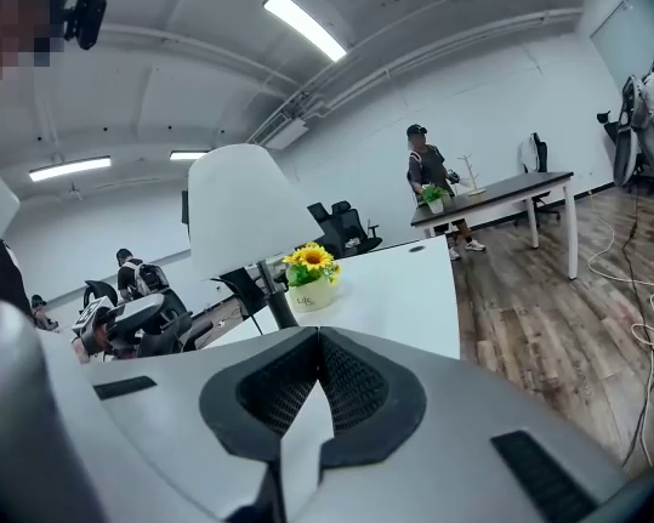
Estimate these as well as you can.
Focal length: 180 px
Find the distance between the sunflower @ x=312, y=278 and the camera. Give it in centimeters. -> 51.5 centimeters
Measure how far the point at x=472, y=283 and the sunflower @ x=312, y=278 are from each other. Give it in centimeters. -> 181.7 centimeters
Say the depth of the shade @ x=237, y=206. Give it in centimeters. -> 20.5 centimeters
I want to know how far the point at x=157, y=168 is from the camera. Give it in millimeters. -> 2747 millimeters
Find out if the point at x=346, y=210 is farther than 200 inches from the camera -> nope
